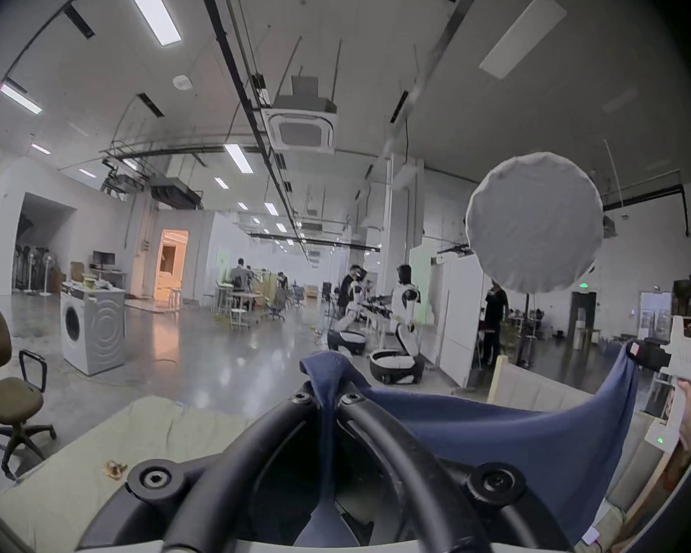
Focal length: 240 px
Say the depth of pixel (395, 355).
10.2ft.
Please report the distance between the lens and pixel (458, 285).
10.8ft.
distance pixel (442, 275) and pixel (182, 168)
25.5ft.
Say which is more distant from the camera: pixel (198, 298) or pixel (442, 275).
Pixel (198, 298).
